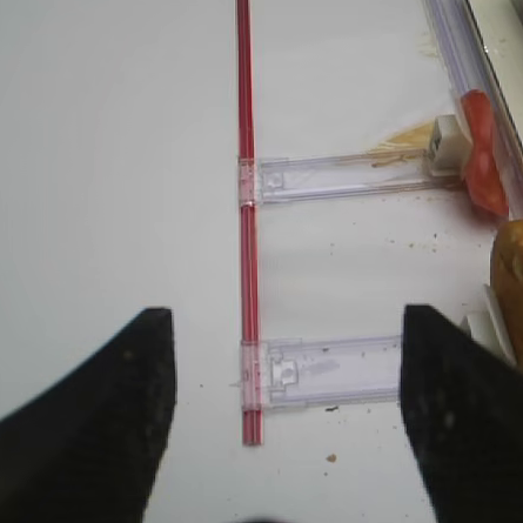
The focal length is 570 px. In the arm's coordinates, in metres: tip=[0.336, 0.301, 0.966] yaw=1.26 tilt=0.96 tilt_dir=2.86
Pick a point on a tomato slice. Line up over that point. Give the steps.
Tomato slice: pixel (480, 171)
Where the gripper would land: (299, 496)
Offset right in the image: about 0.114 m
Offset up in the image: about 0.171 m
Image right, in the arm's axes = (cos(yaw), sin(yaw)) = (cos(1.26), sin(1.26)) = (0.306, 0.952)
Image up, in the arm's axes = (-sin(yaw), cos(yaw)) = (-0.952, 0.306)
Move = offset right * image right + offset up * image up = 0.114 * (0.306, 0.952) + 0.171 * (-0.952, 0.306) = (-0.128, 0.161) m
Goal = tip + move = (0.336, 0.301) + (-0.128, 0.161) = (0.208, 0.462) m
Distance to move = sqrt((-0.128)^2 + 0.161^2) = 0.206 m
Lined up already (within 0.02 m)? 0.206 >= 0.02, so no
